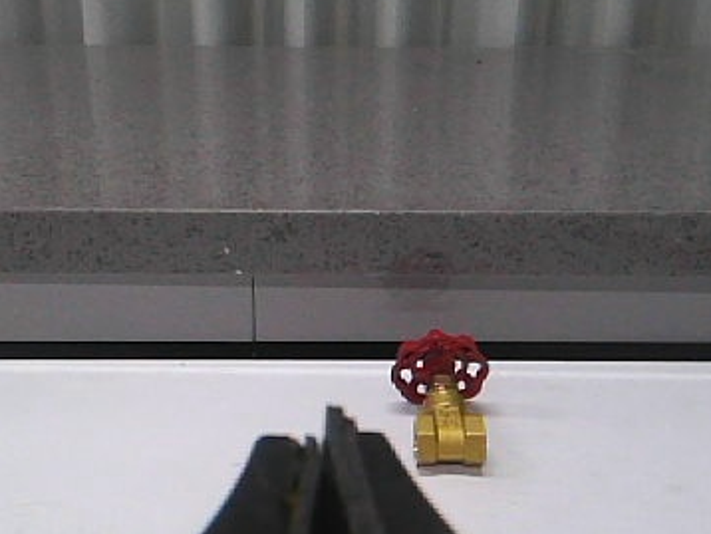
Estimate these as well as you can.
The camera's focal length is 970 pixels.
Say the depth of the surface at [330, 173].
24.8 in
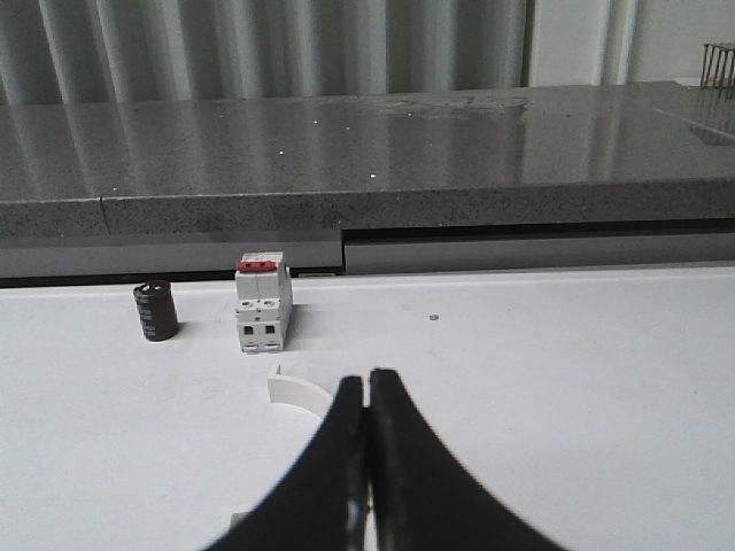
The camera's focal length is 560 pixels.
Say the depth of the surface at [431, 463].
3.1 in
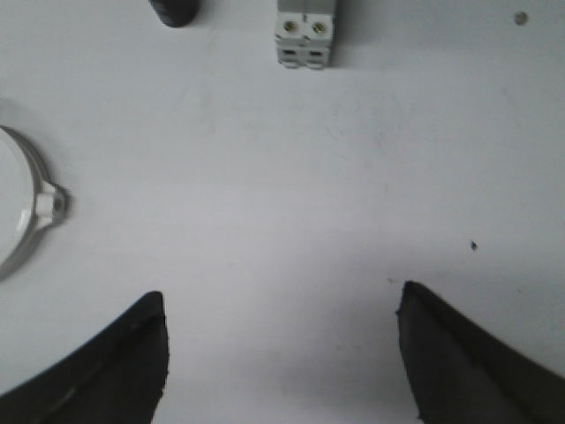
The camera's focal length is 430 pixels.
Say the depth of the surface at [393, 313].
11.3 in
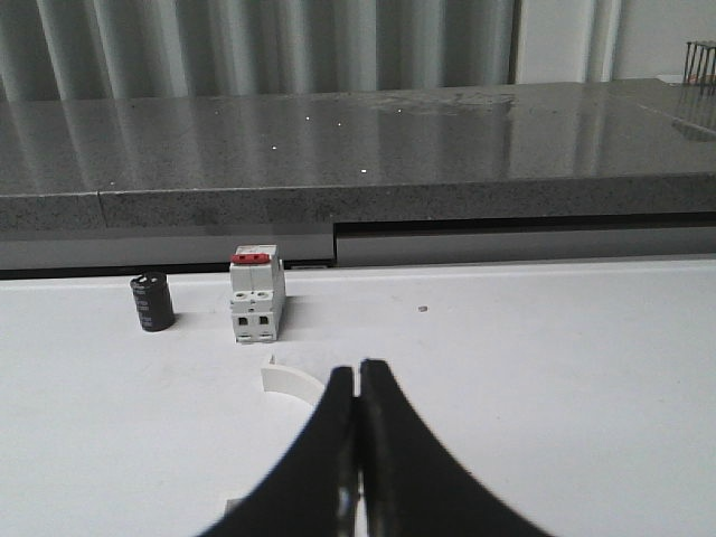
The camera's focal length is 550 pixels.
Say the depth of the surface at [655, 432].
14.2 in
